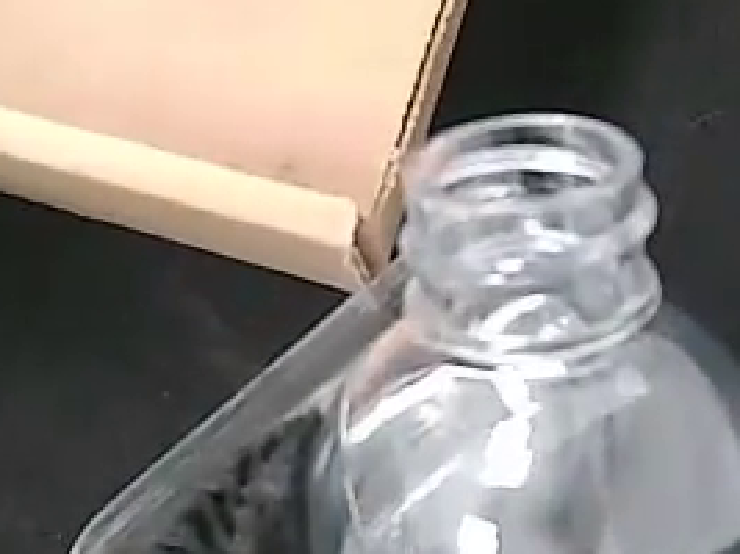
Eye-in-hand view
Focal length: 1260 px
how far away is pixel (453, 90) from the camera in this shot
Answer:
roughly 22.1 cm
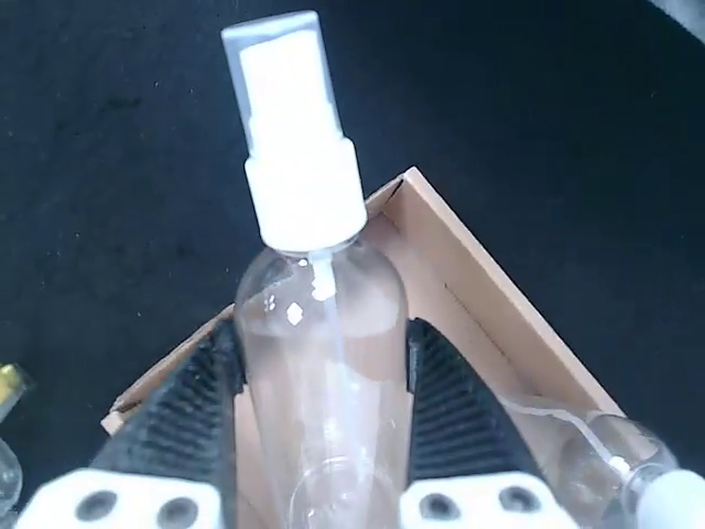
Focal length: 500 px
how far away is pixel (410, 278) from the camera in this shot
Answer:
roughly 25.2 cm
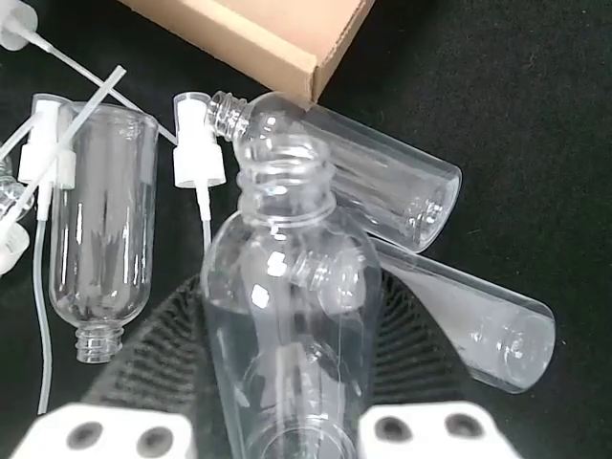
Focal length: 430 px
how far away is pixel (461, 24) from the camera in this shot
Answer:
roughly 20.7 cm
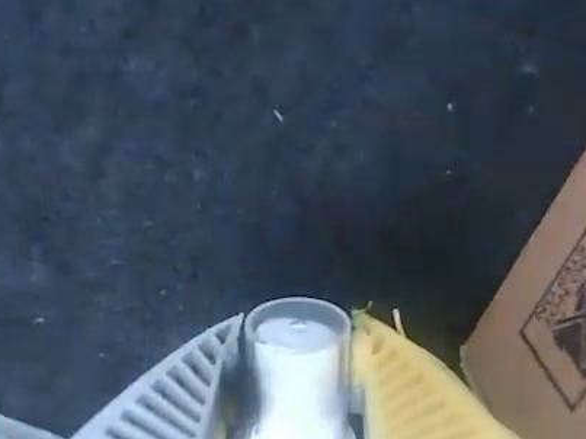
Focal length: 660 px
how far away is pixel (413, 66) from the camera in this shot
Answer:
roughly 12.0 cm
